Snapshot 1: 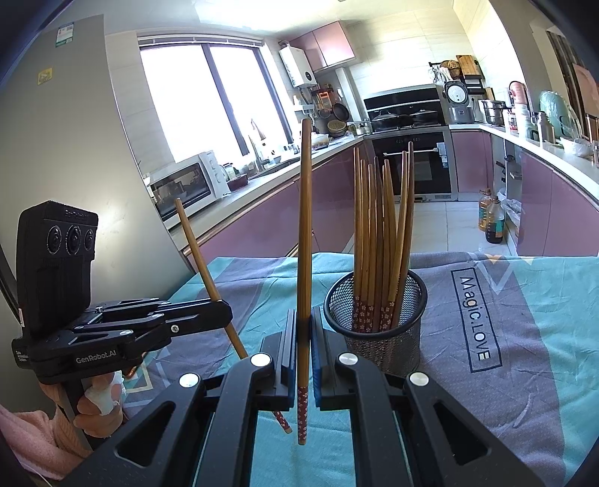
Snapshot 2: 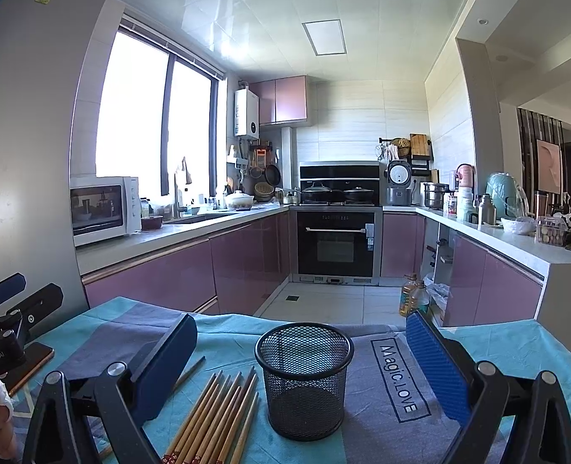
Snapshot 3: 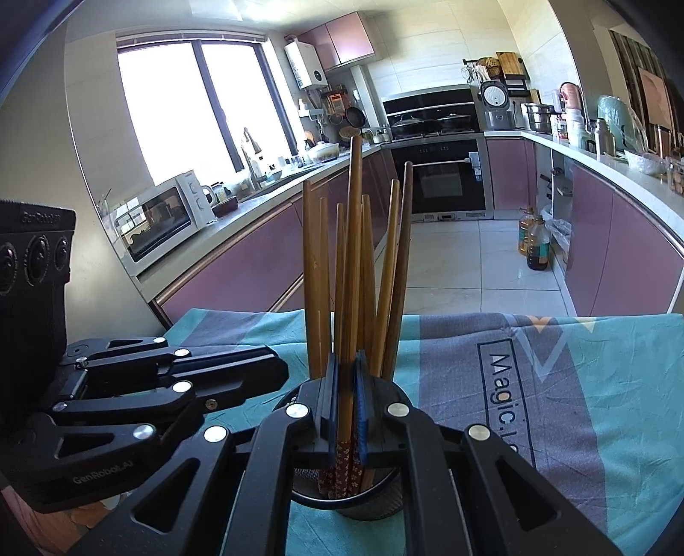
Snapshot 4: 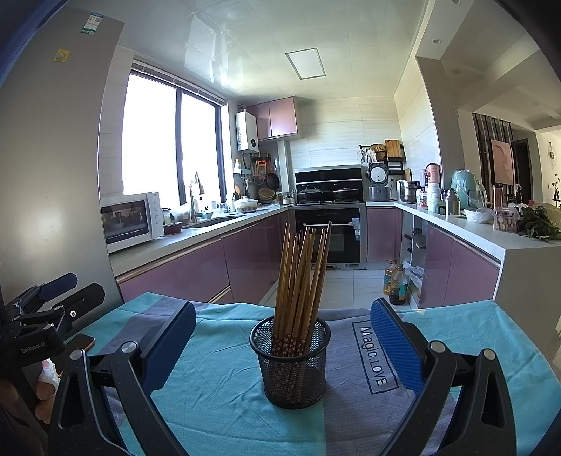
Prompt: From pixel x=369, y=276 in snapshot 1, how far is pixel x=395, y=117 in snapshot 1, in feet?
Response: 7.7

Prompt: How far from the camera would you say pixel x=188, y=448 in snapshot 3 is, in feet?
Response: 0.2

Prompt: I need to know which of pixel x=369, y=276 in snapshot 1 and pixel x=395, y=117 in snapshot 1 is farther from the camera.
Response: pixel x=395, y=117 in snapshot 1

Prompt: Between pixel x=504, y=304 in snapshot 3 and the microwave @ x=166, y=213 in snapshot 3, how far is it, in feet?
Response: 5.1

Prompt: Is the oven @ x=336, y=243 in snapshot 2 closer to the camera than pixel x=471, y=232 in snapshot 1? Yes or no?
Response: no

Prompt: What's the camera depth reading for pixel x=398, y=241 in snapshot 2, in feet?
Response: 7.2

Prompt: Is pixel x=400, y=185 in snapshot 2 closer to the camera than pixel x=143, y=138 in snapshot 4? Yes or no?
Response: no

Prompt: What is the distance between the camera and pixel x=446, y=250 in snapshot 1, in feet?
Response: 4.5

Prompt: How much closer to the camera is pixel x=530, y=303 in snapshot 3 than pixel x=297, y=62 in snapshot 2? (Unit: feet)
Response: 3.4

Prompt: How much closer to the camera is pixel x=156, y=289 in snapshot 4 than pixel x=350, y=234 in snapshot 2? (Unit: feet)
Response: 5.3

